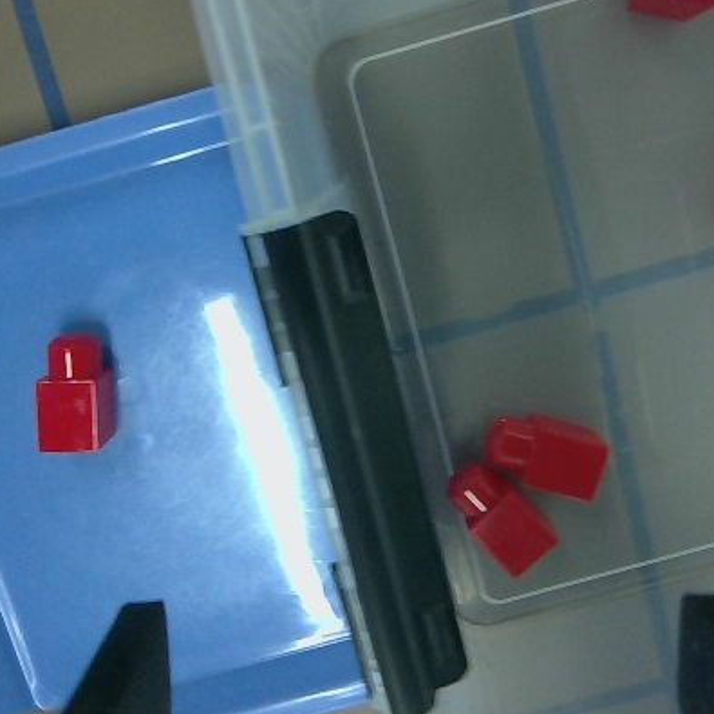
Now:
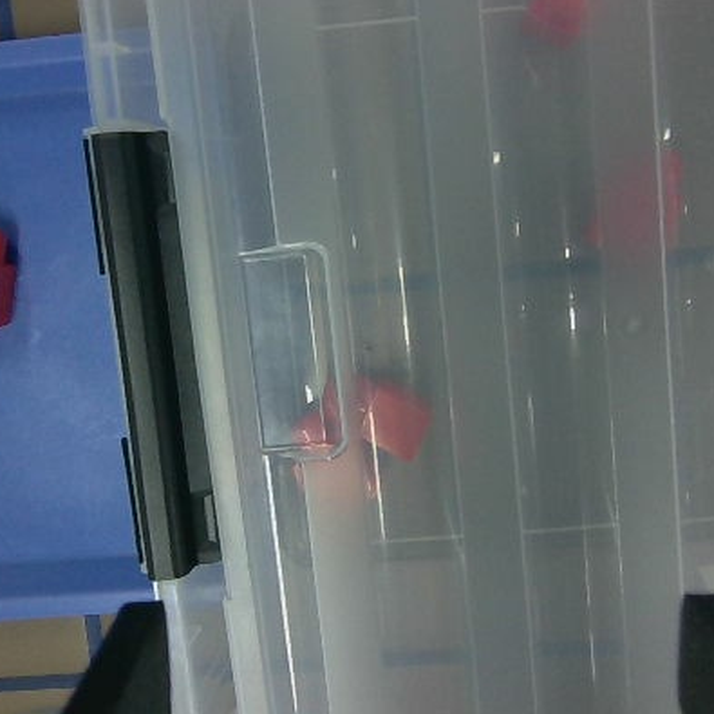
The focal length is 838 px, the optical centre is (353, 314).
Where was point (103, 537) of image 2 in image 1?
[253, 643]
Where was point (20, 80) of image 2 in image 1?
[87, 167]
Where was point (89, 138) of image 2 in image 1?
[252, 235]
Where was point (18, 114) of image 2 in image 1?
[87, 204]
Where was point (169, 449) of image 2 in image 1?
[405, 567]
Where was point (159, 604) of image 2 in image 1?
on the gripper
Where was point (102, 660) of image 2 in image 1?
on the gripper
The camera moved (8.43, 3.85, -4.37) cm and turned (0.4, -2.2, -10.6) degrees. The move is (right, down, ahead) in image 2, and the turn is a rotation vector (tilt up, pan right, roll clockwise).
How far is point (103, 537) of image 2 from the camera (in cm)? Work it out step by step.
In image 1: (253, 643)
Lens distortion: small
Corrected for the turn = (253, 643) rotated by (-0.4, 2.2, 10.6) degrees = (226, 627)
Shift in x = 226 - 103 = 123 px
Pixels from centre = 226 - 353 = -127 px
Depth = (focal length * move right - pixels from centre * move ahead) / shift = (838 * 8.43 - (-127) * (-4.37)) / 123 = (7064.34 - 554.99) / 123 = 6509.35 / 123 = 52.9 cm
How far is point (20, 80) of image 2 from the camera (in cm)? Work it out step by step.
In image 1: (87, 167)
Lens distortion: small
Corrected for the turn = (87, 167) rotated by (-0.4, 2.2, 10.6) degrees = (153, 132)
Shift in x = 153 - 20 = 133 px
Pixels from centre = 153 - 353 = -200 px
Depth = (focal length * move right - pixels from centre * move ahead) / shift = (838 * 8.43 - (-200) * (-4.37)) / 133 = (7064.34 - 874) / 133 = 6190.34 / 133 = 46.5 cm
